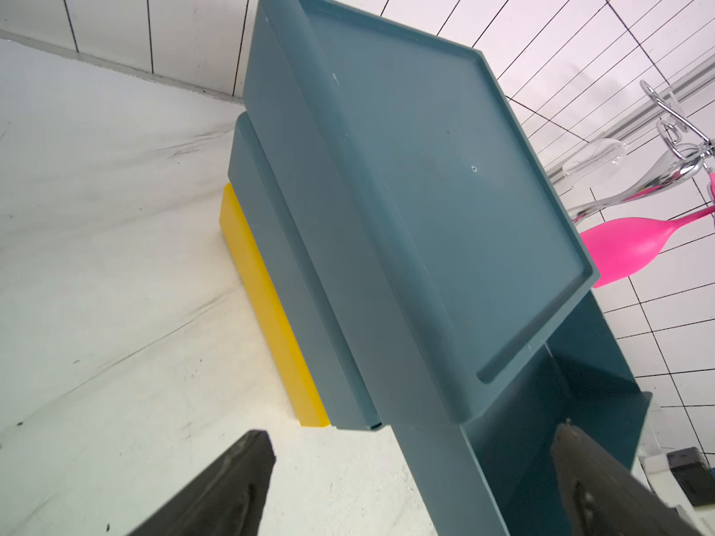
How far in front of the tool tip does the yellow strip sit along the gripper's axis, ignoring sideways offset? 5.5 inches
Should the jaws be shifted right to match up with the yellow strip? Reply YES or NO. NO
